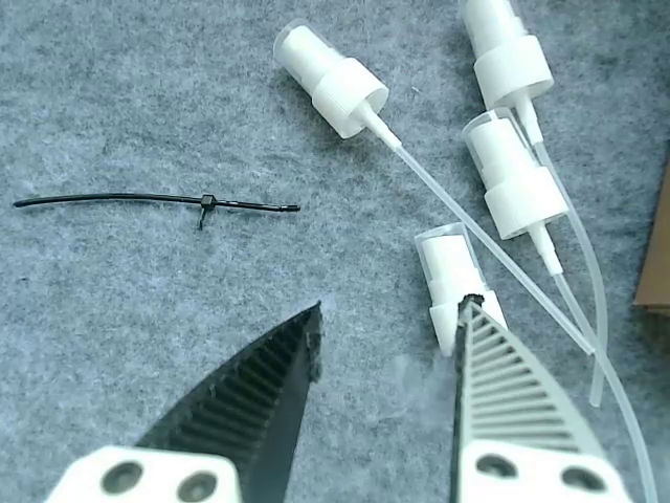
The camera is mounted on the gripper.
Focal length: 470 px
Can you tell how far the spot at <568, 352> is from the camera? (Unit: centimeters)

16.2 centimeters

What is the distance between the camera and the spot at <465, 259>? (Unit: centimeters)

15.4 centimeters

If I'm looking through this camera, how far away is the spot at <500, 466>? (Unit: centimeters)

7.6 centimeters

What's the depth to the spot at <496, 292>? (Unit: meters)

0.166 meters

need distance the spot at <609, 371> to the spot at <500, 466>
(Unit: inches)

4.1 inches

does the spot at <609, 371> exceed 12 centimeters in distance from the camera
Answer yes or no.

yes

